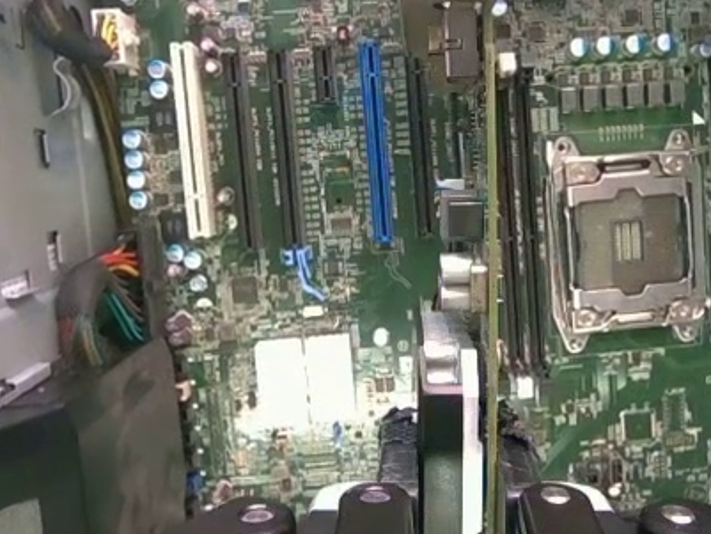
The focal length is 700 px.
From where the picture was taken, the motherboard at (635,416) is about 13 in away.
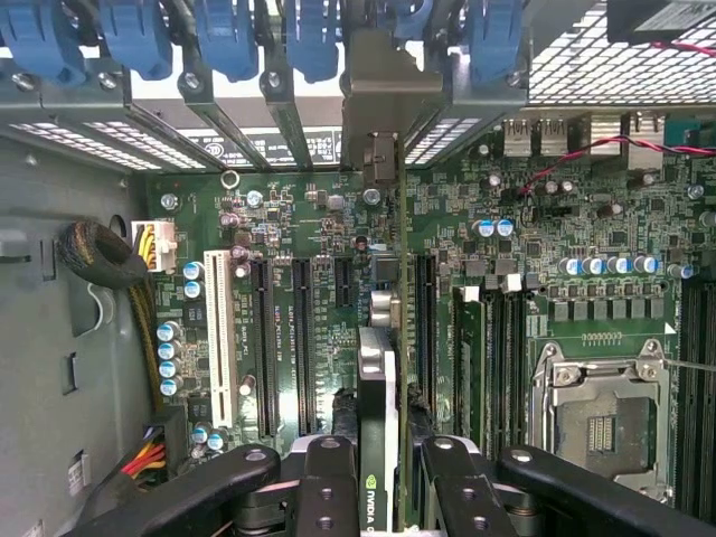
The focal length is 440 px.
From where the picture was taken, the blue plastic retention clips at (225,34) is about 4 in away.
